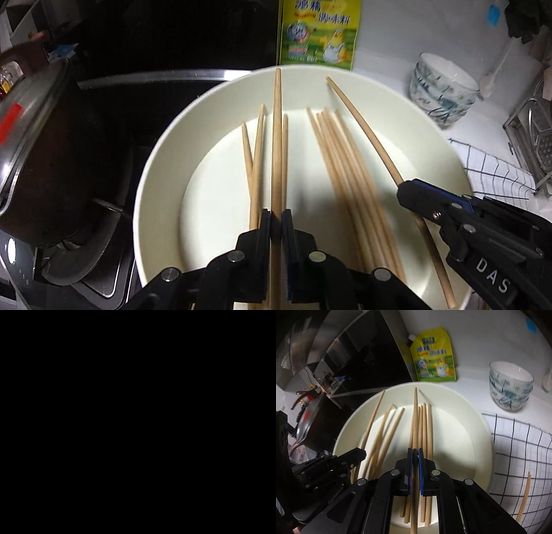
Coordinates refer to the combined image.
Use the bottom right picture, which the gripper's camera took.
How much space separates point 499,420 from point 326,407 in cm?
43.4

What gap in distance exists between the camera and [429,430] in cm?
20.0

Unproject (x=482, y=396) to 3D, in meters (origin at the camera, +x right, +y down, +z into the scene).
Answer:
(0.187, -0.087, 0.240)

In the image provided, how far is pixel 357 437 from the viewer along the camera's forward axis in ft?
0.800

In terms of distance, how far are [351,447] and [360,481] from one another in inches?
7.98

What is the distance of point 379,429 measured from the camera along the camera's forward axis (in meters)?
0.237

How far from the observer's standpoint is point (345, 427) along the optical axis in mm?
211

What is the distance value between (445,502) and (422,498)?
104 mm

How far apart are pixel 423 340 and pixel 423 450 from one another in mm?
300

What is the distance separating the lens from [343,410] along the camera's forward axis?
0.321 metres

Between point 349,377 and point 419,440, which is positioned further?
point 349,377

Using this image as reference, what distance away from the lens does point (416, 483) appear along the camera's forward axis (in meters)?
0.112

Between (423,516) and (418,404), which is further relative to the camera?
(418,404)

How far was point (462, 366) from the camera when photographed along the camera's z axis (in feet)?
0.877

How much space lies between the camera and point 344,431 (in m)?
0.209

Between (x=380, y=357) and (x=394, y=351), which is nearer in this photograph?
(x=394, y=351)

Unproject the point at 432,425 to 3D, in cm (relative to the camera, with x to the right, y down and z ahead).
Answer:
(3.5, -0.4, 20.9)
